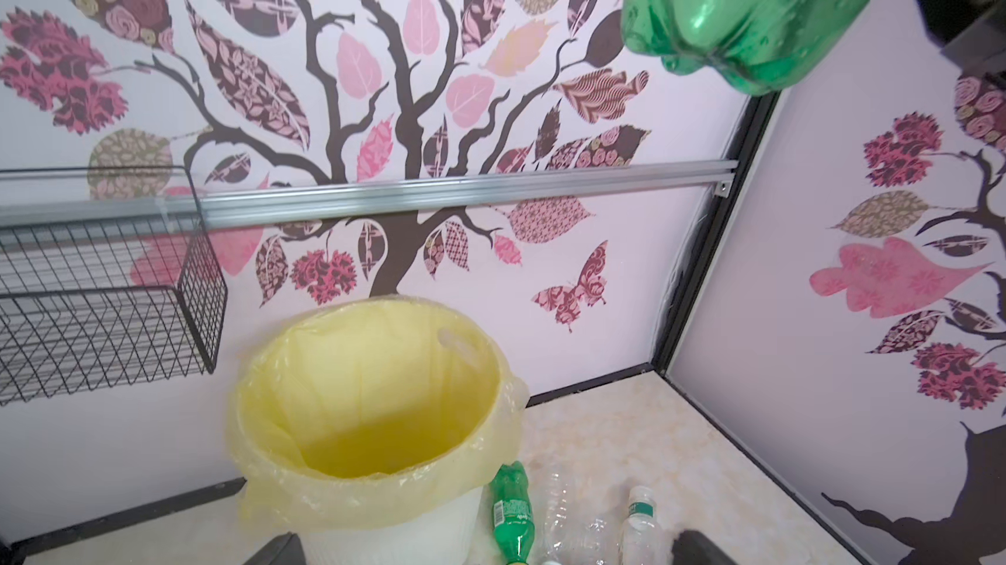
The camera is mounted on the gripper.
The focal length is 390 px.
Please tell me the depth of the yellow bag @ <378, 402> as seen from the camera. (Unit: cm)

In camera coordinates, the yellow bag @ <378, 402> has a depth of 58.1 centimetres.

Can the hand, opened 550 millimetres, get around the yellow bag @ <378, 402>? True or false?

true

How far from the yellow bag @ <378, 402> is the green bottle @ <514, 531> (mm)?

Measured point to point, the green bottle @ <514, 531> and the yellow bag @ <378, 402> are 259 millimetres apart.

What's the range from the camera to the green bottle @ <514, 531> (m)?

The camera sees the green bottle @ <514, 531> at a depth of 0.539 metres.

